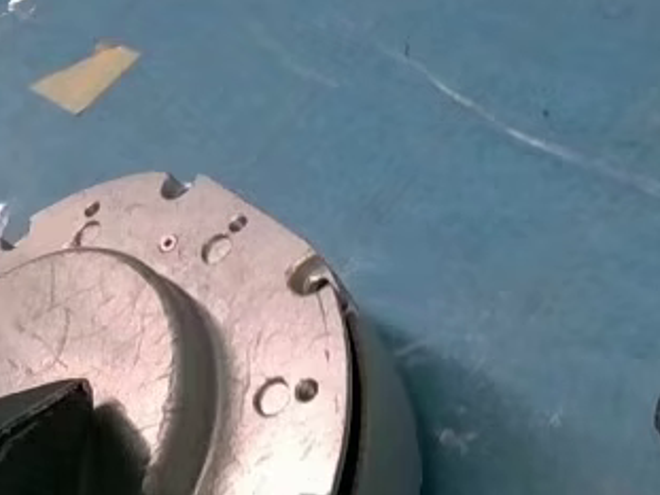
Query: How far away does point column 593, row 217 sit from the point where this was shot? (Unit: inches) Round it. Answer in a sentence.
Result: Relative to the camera, point column 593, row 217 sits at a depth of 6 in.
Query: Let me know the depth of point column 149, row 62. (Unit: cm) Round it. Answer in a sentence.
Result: The depth of point column 149, row 62 is 22 cm.
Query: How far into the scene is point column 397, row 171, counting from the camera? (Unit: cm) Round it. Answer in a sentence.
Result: Point column 397, row 171 lies at roughly 17 cm from the camera.
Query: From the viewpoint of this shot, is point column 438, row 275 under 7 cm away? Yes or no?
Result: No
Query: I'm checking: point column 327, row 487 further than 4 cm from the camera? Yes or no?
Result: Yes
